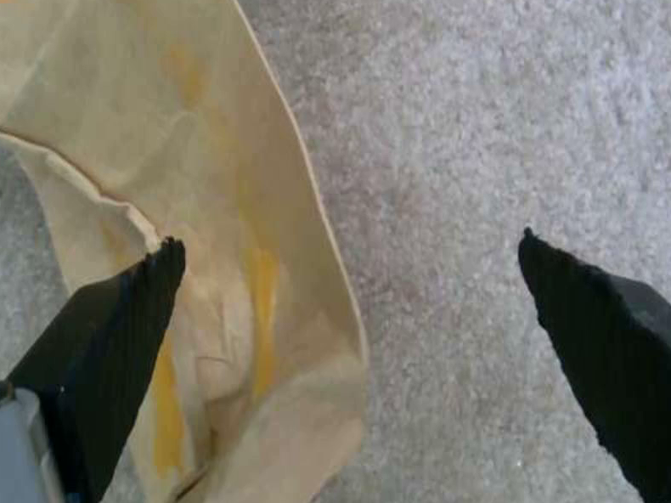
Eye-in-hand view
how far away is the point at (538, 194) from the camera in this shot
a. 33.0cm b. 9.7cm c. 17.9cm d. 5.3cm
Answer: c. 17.9cm
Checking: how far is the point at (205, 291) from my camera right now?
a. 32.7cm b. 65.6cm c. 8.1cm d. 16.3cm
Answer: d. 16.3cm
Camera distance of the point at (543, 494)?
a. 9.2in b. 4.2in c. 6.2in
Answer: c. 6.2in
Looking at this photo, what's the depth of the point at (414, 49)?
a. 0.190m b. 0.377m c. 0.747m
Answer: a. 0.190m
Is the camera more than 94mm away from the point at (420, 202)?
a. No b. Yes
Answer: b. Yes
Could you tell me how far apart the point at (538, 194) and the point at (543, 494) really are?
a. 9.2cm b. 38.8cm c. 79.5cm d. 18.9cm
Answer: a. 9.2cm
